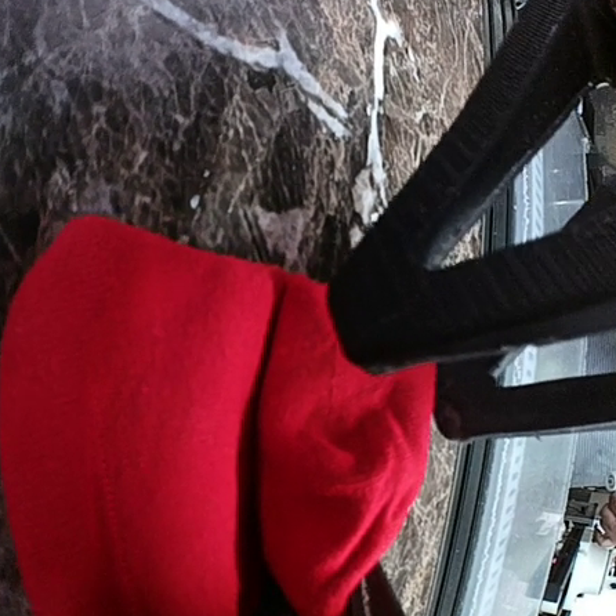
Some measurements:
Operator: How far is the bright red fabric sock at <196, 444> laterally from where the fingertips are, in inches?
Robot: Roughly 0.8in left for the bright red fabric sock at <196, 444>.
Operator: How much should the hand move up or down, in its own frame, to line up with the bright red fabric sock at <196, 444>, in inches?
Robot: Looks like 1.5in up.
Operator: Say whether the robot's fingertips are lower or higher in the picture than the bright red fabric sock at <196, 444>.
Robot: In the picture, the robot's fingertips appear lower than the bright red fabric sock at <196, 444>.
